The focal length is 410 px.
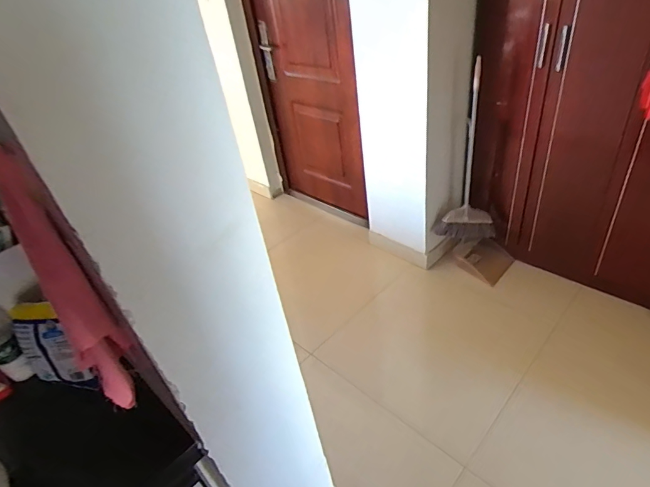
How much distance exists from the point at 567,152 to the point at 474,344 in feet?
3.070

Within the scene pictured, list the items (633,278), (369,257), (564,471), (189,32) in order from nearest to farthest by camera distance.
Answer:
(189,32) < (564,471) < (633,278) < (369,257)

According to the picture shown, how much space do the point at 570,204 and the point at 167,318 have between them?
5.780 ft

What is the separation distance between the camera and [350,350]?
1.818 meters

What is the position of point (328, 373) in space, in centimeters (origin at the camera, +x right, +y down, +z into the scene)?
(1.7, 54.5, 173.0)

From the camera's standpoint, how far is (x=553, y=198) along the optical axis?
1.823 m

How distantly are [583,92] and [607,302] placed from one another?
3.144ft

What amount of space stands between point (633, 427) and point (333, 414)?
44.30 inches

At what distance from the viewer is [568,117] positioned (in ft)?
5.334

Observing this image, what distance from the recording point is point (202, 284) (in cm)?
70.6

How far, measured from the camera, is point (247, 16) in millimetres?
2159

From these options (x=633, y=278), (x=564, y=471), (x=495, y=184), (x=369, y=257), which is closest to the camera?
(x=564, y=471)

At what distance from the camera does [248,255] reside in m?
0.729

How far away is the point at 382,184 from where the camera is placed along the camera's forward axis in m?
2.193

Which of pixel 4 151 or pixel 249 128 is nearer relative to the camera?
pixel 4 151

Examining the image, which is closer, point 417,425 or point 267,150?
point 417,425

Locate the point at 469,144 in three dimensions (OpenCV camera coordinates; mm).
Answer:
(664, -452, 1833)

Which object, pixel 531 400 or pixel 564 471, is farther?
pixel 531 400

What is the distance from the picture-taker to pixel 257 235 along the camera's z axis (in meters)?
0.719

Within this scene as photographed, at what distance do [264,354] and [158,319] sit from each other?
10.18 inches

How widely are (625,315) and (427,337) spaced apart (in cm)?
89.4

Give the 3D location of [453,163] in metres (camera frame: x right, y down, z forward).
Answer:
(0.630, -0.394, 1.965)

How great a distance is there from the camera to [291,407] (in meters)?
0.993
